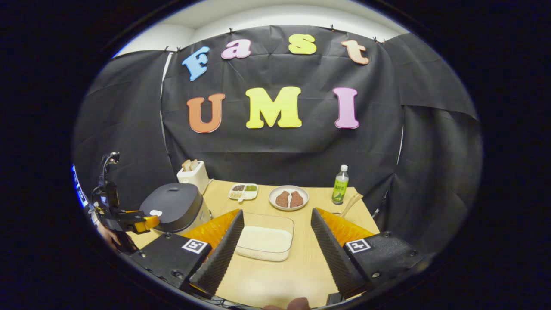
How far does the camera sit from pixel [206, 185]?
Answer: 77.7 cm
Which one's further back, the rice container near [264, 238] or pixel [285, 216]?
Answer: Pixel [285, 216]
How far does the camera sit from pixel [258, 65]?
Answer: 73.7 cm
